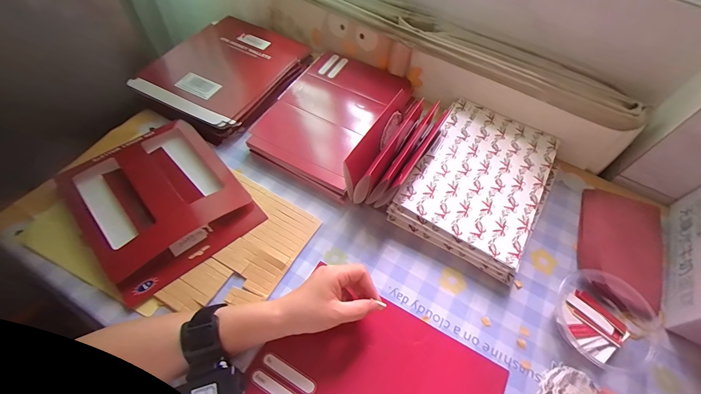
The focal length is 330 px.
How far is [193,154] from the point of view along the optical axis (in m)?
0.50

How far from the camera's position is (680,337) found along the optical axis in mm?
416

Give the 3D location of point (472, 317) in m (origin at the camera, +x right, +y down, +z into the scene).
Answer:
(0.154, 0.152, 0.416)

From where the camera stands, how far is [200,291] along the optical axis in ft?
1.31

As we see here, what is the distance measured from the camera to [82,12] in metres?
0.60

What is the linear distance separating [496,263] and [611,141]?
30.2cm

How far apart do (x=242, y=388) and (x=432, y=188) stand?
1.094 ft

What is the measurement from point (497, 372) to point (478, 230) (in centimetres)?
16.9

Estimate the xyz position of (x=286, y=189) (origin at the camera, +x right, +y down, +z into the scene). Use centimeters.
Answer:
(-9.6, -1.1, 49.5)

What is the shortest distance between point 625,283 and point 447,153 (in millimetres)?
275

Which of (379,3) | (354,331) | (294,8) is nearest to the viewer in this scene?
(354,331)

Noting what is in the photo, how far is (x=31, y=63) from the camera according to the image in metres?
0.65

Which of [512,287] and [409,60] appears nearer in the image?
[512,287]

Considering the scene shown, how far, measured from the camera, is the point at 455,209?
0.46 metres

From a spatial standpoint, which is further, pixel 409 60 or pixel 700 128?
pixel 409 60

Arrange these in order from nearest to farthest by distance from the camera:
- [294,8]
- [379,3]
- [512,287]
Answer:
[512,287], [379,3], [294,8]

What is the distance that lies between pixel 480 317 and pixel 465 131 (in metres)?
0.29

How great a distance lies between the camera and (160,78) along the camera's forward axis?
62.8 centimetres

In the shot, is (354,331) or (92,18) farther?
(92,18)

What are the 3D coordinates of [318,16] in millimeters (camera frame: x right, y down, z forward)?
(-59, -337, 623)

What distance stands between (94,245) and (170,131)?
0.20 m

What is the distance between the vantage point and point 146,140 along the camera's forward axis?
0.48 m

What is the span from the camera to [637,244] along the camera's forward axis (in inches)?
18.34
